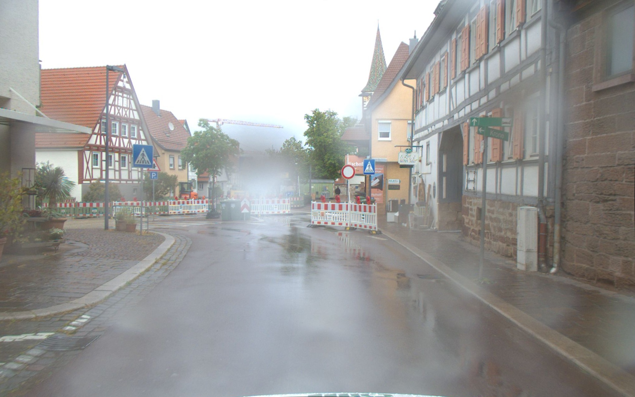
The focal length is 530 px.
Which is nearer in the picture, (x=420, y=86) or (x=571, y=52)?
(x=571, y=52)

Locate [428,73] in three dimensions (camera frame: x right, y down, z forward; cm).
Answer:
(445, -485, 2243)

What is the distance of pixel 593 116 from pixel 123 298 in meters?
8.07

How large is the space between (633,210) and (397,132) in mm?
26498

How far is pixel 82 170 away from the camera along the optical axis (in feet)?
139

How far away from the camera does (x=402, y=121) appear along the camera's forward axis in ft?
112

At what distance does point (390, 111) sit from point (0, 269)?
27212 millimetres

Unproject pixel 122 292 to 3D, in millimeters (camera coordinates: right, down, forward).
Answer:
(-3074, 1426, 8199)

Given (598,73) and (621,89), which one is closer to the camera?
(621,89)

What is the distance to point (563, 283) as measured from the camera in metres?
9.02

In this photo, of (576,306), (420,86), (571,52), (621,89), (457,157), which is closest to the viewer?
(576,306)

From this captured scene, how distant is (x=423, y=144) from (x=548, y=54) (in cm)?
1363

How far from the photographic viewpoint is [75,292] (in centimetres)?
767

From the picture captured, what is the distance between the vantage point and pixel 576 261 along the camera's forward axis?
9597 mm

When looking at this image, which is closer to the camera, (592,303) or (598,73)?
(592,303)

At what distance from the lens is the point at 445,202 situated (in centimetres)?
2023

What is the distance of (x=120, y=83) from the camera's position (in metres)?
45.8

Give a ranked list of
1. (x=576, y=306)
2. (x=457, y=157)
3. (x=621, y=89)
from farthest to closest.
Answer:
(x=457, y=157) → (x=621, y=89) → (x=576, y=306)

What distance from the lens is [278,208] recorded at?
3534 centimetres

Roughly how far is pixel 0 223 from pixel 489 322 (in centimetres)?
849

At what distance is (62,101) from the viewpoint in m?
45.4

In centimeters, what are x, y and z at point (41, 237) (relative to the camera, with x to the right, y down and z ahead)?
(-615, 87, 1168)

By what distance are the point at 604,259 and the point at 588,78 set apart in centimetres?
298
